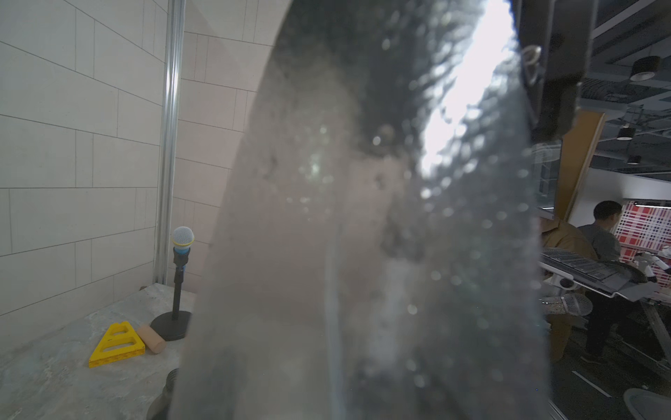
* **measured depth of the wooden cylinder near (151, 340):** 57.2 centimeters
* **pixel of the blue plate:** not visible
* **camera-to-microphone stand near (174, 324) distance:** 64.7 centimeters
* **the point at (70, 30) distance to camera:** 50.4 centimeters
